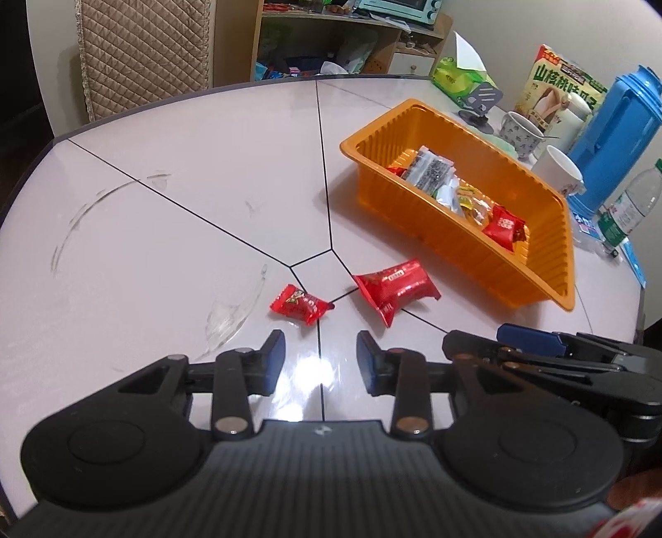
What depth does the camera see point <466, 161> at in inches?

15.1

If I'm looking through this camera, how far away is point <259, 8> in inches?

25.1

Has point <188, 29> got more than 20 inches of space between it and the camera? Write 1 for yes and 0 for no.

1

Please tell me the depth of point <142, 111> as seen from the camera. Measure in inches.

14.4

